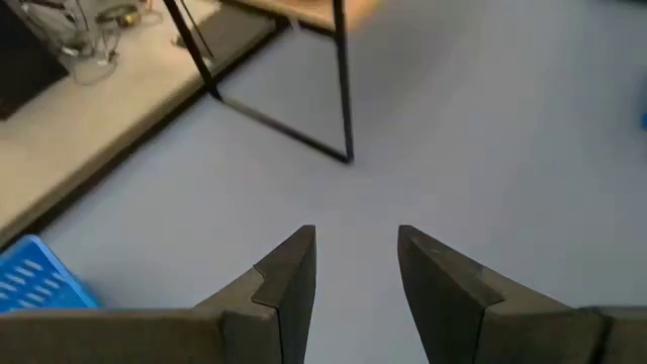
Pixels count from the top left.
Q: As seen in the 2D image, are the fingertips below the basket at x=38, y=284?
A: No.
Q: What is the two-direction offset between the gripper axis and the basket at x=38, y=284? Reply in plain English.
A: Just 24.8cm to the left and 11.3cm down.
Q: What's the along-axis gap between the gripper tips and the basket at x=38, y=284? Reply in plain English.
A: About 12.6cm, forward only.
